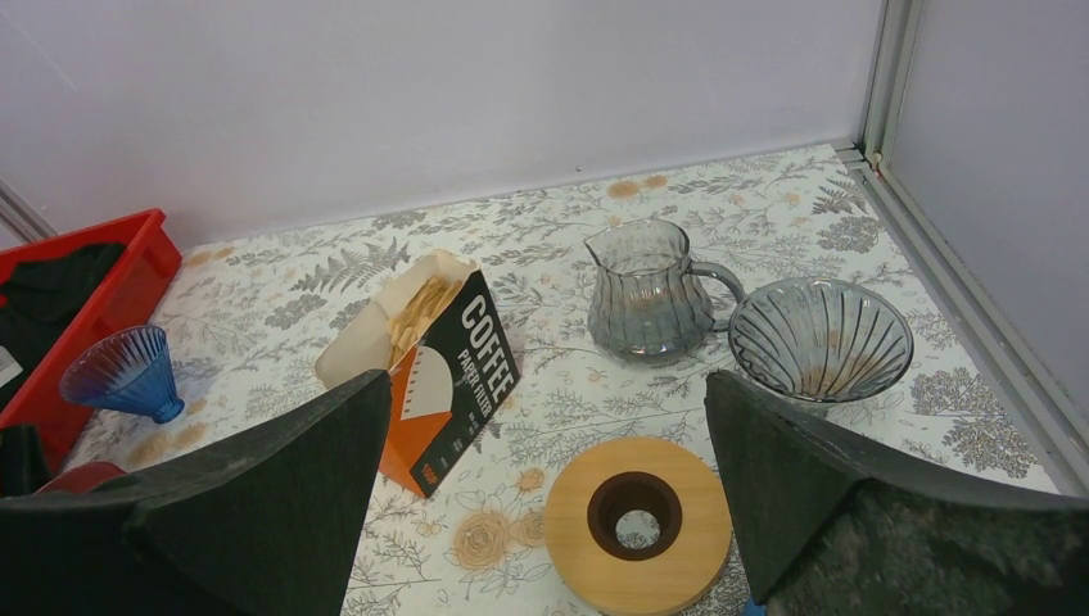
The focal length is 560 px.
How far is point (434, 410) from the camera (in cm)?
40.4
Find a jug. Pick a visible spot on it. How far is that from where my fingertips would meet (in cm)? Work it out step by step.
Where the fingertips would meet: at (546, 383), depth ≈ 14.9 cm
Jug: at (651, 320), depth ≈ 44.6 cm
Forward = object depth − fingertip depth = 44.6 − 14.9 = 29.7 cm
Right of the fingertips ≈ 8.3 cm
Down from the fingertips ≈ -1.4 cm
Straight-line distance = √(forward² + right² + down²) = √(29.7² + 8.3² + (-1.4)²) = 30.9 cm
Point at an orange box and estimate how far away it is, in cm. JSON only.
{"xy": [455, 372], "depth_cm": 41.4}
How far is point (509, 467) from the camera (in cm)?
43.3
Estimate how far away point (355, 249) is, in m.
0.72
